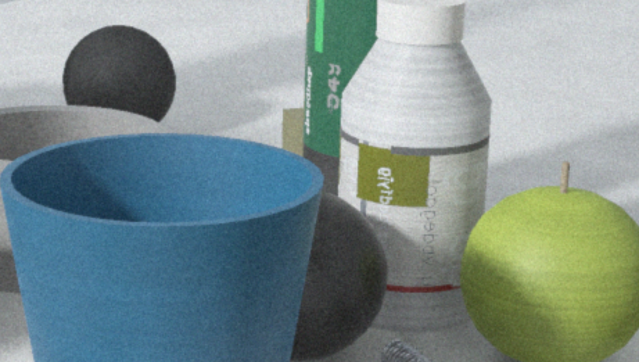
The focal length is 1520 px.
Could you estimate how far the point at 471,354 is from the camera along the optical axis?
0.516 meters

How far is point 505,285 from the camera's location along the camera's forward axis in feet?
1.583

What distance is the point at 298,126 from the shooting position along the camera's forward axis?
0.693 metres

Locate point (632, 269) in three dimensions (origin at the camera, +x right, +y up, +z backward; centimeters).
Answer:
(9.9, -2.8, -48.3)

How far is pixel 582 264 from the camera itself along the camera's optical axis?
0.476m

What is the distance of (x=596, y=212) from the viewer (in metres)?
0.488

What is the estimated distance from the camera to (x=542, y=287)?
477mm

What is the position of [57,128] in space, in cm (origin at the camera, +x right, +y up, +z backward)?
(-10.8, 2.2, -62.5)

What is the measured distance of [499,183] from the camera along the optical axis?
71.0cm

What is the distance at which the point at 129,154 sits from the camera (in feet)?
1.445

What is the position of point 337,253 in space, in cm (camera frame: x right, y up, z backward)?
(0.6, -2.3, -47.9)

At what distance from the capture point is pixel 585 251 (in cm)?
47.7
